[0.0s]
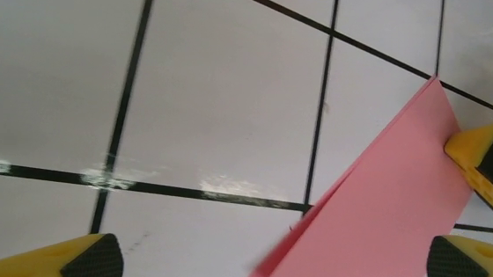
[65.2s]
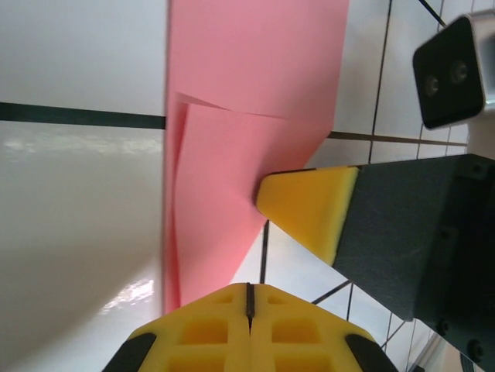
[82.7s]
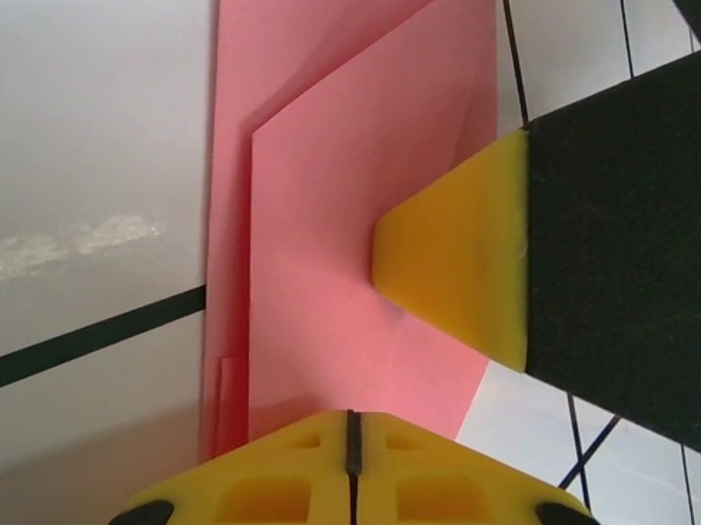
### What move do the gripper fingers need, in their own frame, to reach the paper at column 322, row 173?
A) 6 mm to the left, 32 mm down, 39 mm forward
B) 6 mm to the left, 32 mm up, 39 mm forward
B

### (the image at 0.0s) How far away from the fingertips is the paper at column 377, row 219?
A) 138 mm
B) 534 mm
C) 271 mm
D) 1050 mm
A

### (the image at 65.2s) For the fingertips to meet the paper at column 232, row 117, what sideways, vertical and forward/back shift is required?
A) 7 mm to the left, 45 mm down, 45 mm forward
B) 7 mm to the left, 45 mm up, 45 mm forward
B

